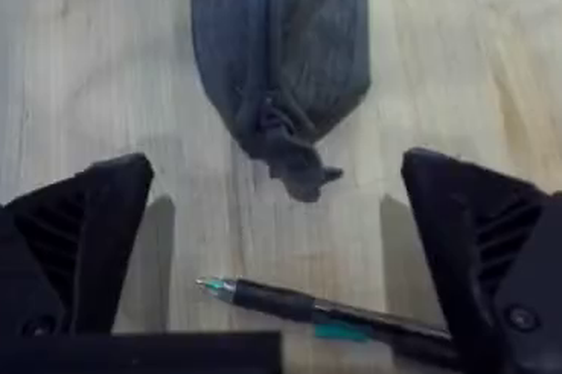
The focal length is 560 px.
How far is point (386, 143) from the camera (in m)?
0.267
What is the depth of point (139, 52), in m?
0.274
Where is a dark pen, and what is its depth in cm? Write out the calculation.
Position in the image: (331, 315)
Opposite edges: (326, 339), (335, 303)
Apparent size = √((335 - 326)² + (339 - 303)²) = 37 px
Actual size ≈ 1.6 cm
Distance from the camera = focal length · actual size / apparent size = 560 · 1.6 / 37 = 24.2 cm
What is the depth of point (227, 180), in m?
0.259
